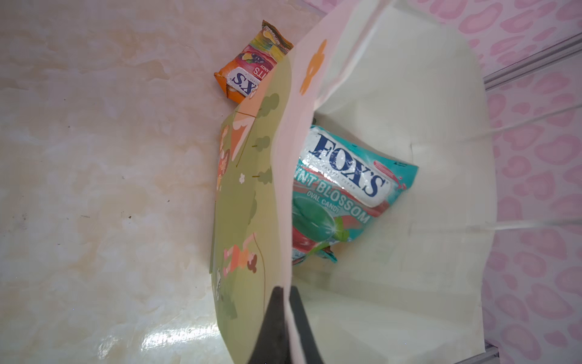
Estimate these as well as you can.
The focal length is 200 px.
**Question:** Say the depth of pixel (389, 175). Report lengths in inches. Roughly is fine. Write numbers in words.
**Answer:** Eight inches.

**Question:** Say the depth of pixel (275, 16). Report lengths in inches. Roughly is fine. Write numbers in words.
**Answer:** Fifteen inches.

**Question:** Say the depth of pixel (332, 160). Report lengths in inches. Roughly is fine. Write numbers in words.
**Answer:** Seven inches.

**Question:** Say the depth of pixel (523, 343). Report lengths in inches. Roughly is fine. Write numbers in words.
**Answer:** Twenty-two inches.

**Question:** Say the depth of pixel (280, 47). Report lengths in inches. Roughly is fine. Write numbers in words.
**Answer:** Thirteen inches.

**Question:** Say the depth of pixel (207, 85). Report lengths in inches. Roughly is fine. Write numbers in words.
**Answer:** Twelve inches.

